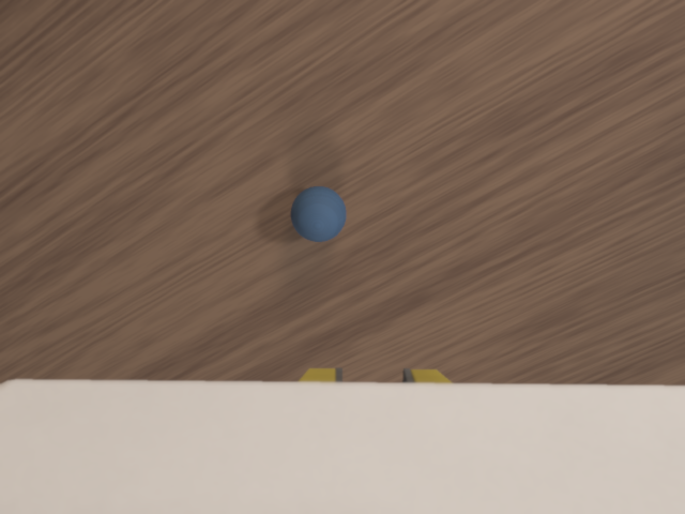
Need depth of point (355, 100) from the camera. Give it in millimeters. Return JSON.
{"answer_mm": 350}
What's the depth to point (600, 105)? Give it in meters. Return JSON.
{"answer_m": 0.35}
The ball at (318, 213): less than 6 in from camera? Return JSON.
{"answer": false}
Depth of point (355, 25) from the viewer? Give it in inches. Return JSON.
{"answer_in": 13}
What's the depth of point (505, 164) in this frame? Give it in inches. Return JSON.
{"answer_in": 15}
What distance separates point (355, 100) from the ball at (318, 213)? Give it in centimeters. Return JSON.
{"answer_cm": 8}
